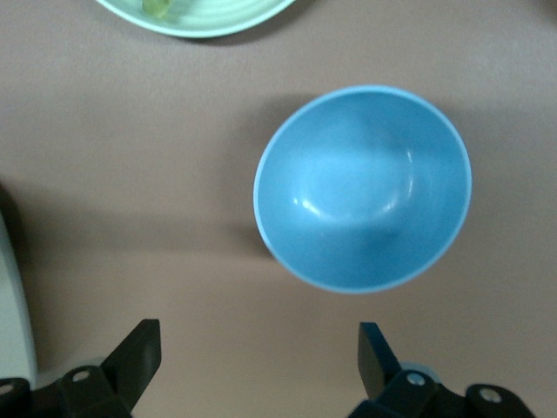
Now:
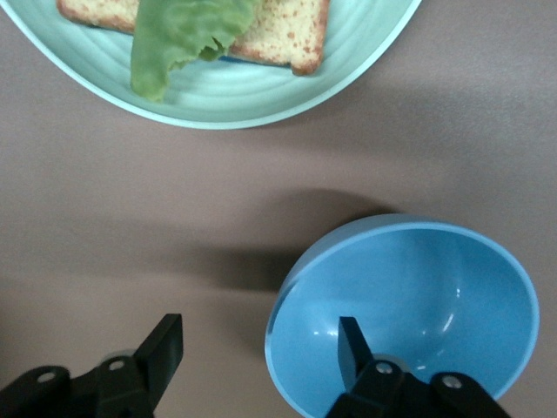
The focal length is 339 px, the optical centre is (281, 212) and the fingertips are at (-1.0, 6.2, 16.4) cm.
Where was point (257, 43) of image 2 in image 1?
out of view
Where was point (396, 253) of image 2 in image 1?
[352, 133]
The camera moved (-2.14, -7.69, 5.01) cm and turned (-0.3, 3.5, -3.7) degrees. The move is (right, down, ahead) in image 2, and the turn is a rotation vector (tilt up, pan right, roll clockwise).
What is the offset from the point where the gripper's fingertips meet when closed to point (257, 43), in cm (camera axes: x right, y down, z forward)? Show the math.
In image 1: out of view, so can't triangulate
Depth by eye ≈ 14.6 cm
Right of the camera = (x − centre x) × depth / focal length = (257 − 281) × 14.6 / 339 = -1.0 cm
Down from the camera = (y − centre y) × depth / focal length = (43 − 212) × 14.6 / 339 = -7.3 cm
Offset = (right, down, depth) − fingertips = (-1.0, -7.3, 14.6) − (-1.0, 6.2, 16.4) = (0.0, -13.5, -1.8) cm
If I closed now, would that point be between the fingertips? no
